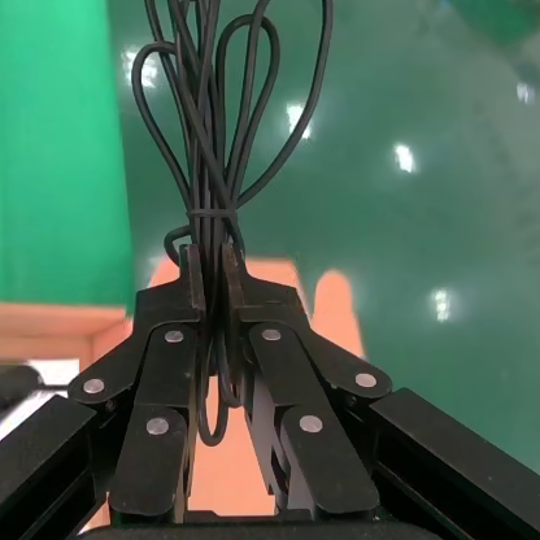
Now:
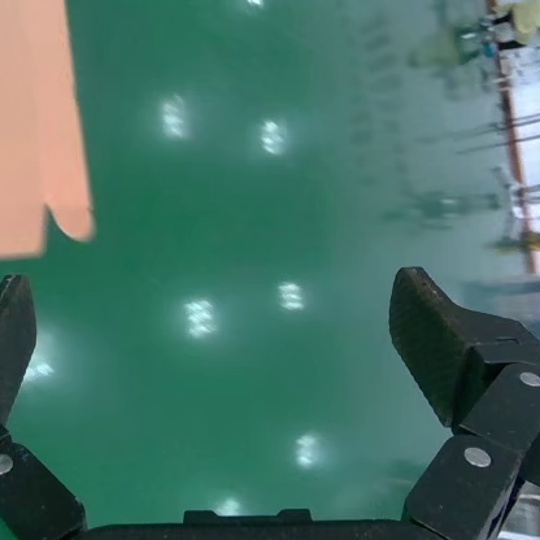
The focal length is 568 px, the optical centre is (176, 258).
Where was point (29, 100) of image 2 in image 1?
hidden
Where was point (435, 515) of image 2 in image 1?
on the gripper
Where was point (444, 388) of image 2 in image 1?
on the gripper
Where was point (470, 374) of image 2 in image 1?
on the gripper
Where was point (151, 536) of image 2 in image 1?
on the gripper
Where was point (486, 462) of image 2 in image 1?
on the gripper
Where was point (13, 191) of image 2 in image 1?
out of view
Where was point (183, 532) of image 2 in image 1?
on the gripper
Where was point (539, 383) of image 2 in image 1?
on the gripper
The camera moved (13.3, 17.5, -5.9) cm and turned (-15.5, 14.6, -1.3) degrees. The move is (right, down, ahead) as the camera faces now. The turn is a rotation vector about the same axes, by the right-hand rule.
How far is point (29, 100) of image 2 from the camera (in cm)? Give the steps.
Same point in image 1: hidden, so can't triangulate
Depth by eye ≈ 51.4 cm
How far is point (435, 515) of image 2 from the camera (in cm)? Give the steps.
Same point in image 1: it moves with the camera, so can't triangulate
Depth by eye ≈ 7.1 cm
